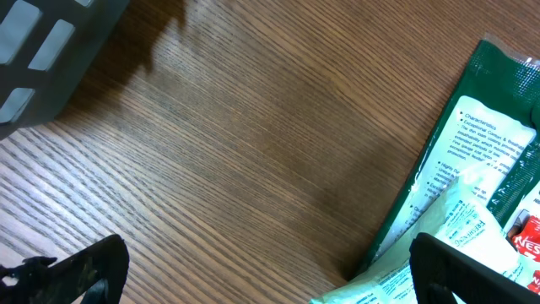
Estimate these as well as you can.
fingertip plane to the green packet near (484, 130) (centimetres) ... 9.3
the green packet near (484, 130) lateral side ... right
